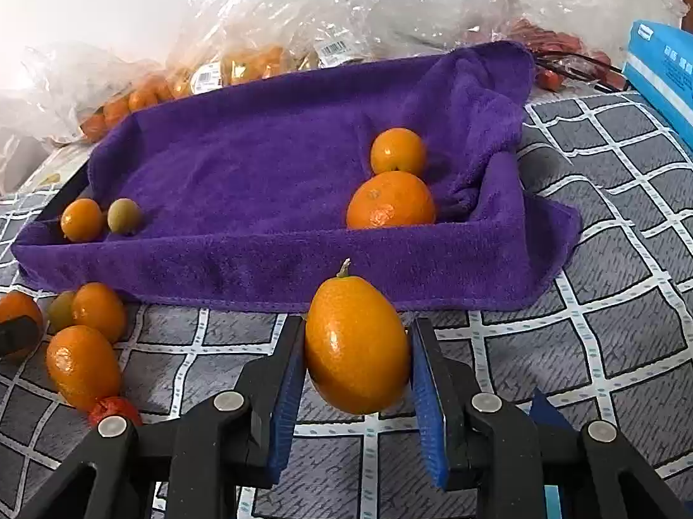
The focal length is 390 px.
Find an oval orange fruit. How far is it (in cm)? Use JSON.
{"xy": [390, 200], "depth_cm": 16.3}
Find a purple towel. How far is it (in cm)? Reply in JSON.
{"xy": [243, 180], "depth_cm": 25.8}
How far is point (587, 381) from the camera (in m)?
0.12
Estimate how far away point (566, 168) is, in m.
0.20
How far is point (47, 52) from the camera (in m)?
0.30
